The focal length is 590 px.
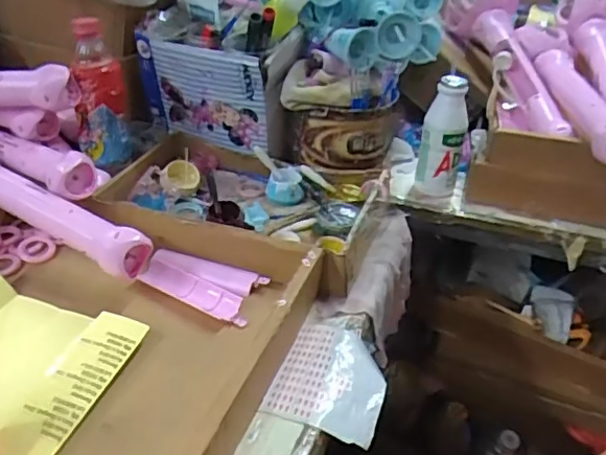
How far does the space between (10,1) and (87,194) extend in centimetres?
33.8

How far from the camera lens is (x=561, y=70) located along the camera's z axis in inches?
31.54

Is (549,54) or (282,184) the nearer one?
(282,184)

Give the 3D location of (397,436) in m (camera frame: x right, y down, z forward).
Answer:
(0.153, 0.340, 0.994)

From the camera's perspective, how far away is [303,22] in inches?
28.77

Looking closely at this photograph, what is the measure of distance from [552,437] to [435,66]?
0.667 meters

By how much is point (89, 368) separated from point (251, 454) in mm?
145

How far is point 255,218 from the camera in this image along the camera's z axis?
0.667 metres

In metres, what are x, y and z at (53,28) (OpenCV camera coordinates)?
(-0.321, -0.256, 0.741)

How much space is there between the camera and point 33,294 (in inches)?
22.07

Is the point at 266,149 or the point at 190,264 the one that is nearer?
the point at 190,264

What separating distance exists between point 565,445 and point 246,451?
33.75 inches

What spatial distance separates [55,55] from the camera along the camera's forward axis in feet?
2.436

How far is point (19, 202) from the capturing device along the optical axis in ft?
1.859

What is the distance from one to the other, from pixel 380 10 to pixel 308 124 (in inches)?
6.71

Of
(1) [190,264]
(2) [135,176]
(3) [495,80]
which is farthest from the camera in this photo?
(3) [495,80]

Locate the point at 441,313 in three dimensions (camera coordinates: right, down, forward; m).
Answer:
(0.211, 0.131, 0.931)

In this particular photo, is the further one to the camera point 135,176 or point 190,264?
point 135,176

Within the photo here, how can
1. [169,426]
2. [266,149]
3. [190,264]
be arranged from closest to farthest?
[169,426], [190,264], [266,149]

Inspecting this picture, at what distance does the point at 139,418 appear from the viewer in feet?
1.463

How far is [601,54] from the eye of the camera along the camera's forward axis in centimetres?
83.4

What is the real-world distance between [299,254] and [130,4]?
0.352m

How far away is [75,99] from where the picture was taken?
634mm
